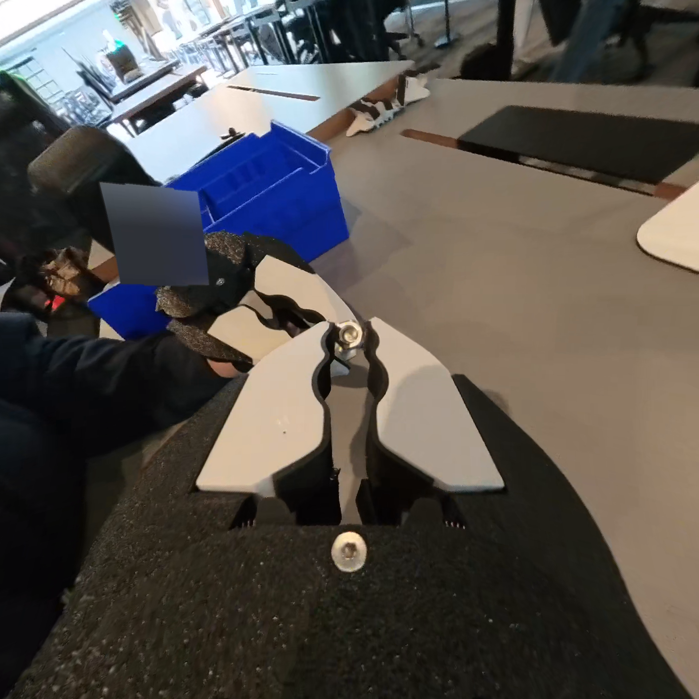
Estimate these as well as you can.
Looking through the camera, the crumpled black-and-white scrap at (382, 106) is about 521 mm away.
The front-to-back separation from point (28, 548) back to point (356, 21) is 2399 mm.
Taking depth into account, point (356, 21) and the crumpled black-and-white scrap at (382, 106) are 3233 mm apart.
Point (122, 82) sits 3195 mm from the camera.
